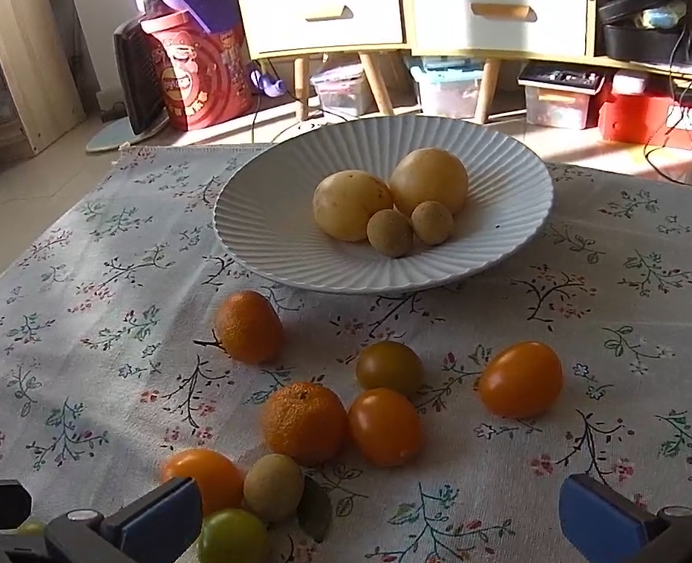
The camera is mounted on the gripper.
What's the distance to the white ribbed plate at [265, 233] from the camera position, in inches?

13.2

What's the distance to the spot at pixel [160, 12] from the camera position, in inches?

50.8

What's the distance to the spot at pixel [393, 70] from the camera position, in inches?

50.0

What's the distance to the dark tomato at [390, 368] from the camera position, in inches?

9.6

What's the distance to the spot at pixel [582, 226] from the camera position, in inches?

13.4

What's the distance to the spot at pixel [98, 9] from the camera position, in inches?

62.0

